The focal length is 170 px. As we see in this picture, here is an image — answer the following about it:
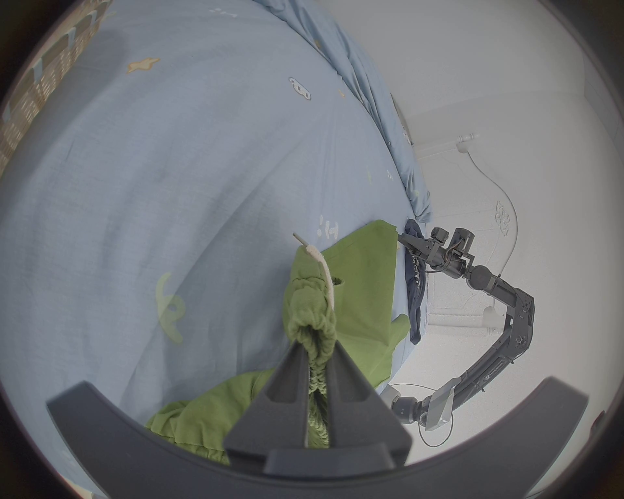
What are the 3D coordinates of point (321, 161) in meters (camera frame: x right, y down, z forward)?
(0.014, -0.143, 0.257)

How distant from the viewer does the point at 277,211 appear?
184 millimetres

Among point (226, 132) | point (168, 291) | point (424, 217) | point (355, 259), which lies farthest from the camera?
point (424, 217)

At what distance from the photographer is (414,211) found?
0.740 meters

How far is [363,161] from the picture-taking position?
38.1cm

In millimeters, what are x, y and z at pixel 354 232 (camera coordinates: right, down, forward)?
(73, -29, 292)

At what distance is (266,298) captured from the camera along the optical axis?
0.166 metres

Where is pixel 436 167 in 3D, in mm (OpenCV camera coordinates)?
(985, -651, 1065)

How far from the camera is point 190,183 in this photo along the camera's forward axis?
0.378 feet

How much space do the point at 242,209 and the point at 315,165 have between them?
147 mm

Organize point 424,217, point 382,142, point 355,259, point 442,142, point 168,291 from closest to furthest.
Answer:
point 168,291 → point 355,259 → point 382,142 → point 424,217 → point 442,142

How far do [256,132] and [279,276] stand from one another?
168mm

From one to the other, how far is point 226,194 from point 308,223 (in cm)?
10.9

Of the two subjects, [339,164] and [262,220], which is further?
[339,164]

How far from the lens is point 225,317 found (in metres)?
0.135

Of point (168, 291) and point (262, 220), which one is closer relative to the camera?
point (168, 291)

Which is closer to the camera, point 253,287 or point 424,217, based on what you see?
point 253,287

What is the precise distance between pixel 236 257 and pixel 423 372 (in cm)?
137.0

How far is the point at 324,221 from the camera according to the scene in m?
0.250

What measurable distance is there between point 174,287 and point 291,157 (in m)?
0.201

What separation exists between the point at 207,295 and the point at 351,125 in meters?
0.454

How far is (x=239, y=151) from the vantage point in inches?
5.94

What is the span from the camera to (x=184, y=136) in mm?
105
